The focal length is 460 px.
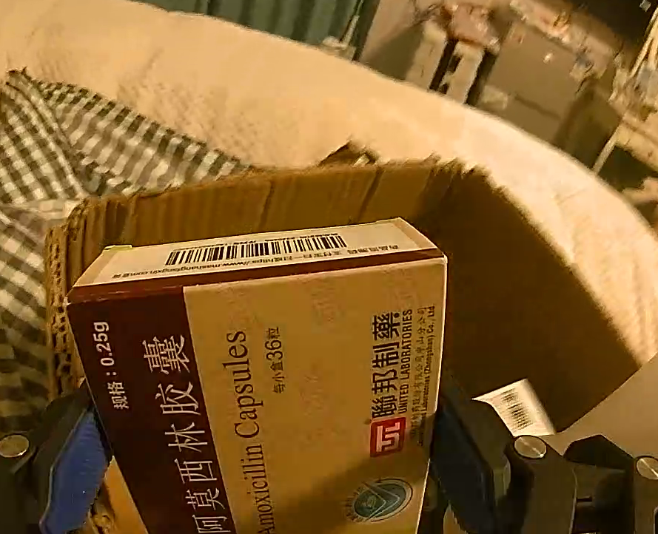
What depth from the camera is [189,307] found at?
0.080 metres

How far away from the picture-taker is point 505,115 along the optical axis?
1772mm

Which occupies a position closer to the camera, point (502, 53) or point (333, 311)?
point (333, 311)

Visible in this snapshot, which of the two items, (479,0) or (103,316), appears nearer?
(103,316)

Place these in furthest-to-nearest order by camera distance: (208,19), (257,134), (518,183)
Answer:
(208,19), (518,183), (257,134)

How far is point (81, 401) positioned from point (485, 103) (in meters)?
1.950

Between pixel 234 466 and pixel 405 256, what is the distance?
59mm

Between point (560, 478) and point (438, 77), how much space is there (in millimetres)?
1875

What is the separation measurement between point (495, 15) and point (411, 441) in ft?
7.048

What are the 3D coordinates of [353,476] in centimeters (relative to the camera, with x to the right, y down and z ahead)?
(0.7, 4.9, 10.0)

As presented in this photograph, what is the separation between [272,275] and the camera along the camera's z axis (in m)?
0.083

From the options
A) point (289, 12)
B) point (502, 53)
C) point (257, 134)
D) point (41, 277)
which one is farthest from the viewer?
point (289, 12)

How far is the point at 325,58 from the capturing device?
0.605 metres

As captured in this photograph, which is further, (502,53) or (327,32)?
(327,32)

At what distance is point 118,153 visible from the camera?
14.65 inches

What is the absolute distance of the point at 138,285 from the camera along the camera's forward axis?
81 mm

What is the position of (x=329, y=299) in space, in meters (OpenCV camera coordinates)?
(0.000, 0.006, 0.084)

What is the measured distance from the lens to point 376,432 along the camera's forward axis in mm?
96

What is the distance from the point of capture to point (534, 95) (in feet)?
5.590

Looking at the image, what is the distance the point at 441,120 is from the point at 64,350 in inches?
21.02

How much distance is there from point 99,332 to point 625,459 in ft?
0.420

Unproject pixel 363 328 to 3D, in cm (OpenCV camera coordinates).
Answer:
(0.7, 1.2, 8.7)

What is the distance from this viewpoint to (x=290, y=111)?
17.53 inches
